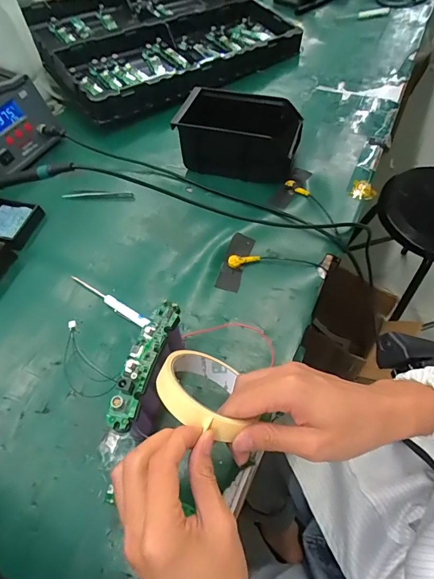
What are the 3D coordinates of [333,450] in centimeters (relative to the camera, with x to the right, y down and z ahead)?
(8.2, 11.4, 26.7)

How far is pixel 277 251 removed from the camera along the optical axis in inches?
19.10

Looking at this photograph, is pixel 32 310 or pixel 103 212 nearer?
pixel 32 310

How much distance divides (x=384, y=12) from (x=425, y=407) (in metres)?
0.998

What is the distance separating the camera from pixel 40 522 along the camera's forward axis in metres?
0.338

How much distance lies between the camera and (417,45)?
0.795m

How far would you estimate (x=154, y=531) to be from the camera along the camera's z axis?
0.213 metres

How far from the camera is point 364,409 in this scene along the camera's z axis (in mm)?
275

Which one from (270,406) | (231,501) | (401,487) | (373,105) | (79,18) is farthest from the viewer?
(79,18)

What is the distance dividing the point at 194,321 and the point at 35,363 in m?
0.184

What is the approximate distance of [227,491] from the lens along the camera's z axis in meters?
0.342

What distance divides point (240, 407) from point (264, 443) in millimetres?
32

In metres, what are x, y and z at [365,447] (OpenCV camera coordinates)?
(0.107, 0.113, 0.271)

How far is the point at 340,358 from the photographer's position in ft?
2.851

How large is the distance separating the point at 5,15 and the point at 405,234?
881 mm

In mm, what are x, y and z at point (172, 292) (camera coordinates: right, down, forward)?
(-54, 4, 460)

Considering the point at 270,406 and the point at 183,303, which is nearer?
the point at 270,406

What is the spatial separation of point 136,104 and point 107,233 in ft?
0.871

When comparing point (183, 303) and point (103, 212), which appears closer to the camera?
point (183, 303)

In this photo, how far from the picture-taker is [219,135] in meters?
0.511

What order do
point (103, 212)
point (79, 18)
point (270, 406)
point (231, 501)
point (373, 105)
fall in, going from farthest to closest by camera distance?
1. point (79, 18)
2. point (373, 105)
3. point (103, 212)
4. point (231, 501)
5. point (270, 406)

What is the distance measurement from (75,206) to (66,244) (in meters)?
0.067

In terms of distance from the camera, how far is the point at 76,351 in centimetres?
42.8
